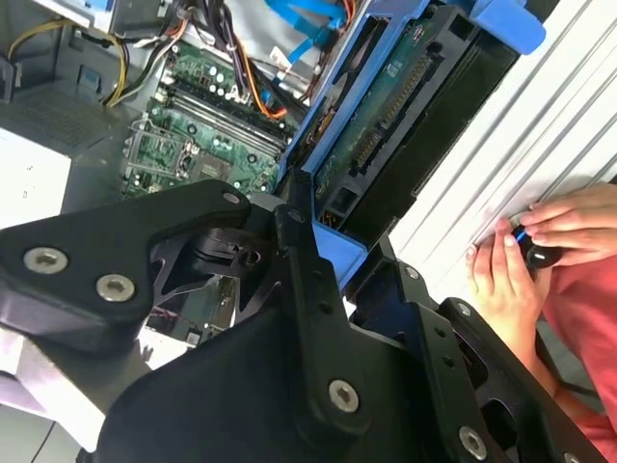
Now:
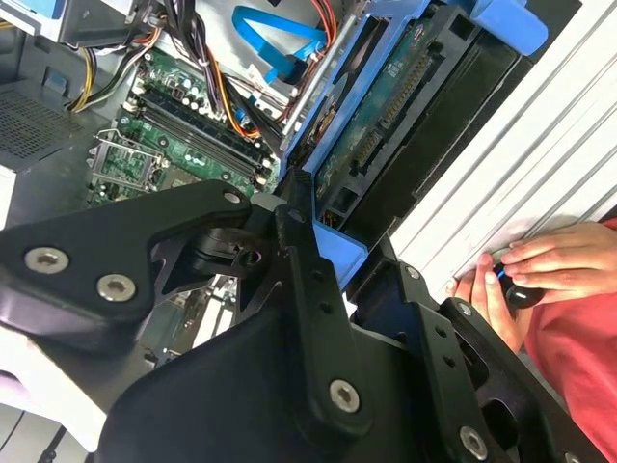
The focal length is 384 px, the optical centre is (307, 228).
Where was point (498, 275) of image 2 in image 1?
[518, 237]
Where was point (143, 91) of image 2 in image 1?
[172, 80]
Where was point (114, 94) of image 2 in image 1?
[144, 86]
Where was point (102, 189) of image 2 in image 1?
[137, 178]
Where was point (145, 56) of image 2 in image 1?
[172, 48]
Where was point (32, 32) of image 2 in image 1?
[87, 24]
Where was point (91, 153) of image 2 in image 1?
[126, 144]
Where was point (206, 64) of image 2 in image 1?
[234, 48]
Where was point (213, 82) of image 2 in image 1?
[240, 66]
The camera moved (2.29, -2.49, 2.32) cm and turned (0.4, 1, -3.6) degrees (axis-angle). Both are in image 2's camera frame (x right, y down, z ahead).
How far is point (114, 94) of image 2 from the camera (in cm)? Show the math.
In image 1: (144, 86)
Lens distortion: small
Without the rotation = (144, 86) rotated by (-0.4, -1, 3.6) degrees = (146, 78)
Shift in x = 146 − 114 = 32 px
Pixels from centre = 146 − 307 = -161 px
Depth = (focal length × move right − pixels from centre × move ahead) ÷ shift = (384 × 2.29 − (-161) × 2.32) ÷ 32 = (879.36 − (-373.52)) ÷ 32 = 1252.88 ÷ 32 = 39.2 cm
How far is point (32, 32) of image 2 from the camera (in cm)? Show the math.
In image 1: (87, 24)
Lens distortion: small
Without the rotation = (87, 24) rotated by (-0.4, -1, 3.6) degrees = (92, 12)
Shift in x = 92 − 32 = 60 px
Pixels from centre = 92 − 307 = -215 px
Depth = (focal length × move right − pixels from centre × move ahead) ÷ shift = (384 × 2.29 − (-215) × 2.32) ÷ 60 = (879.36 − (-498.8)) ÷ 60 = 1378.16 ÷ 60 = 23.0 cm
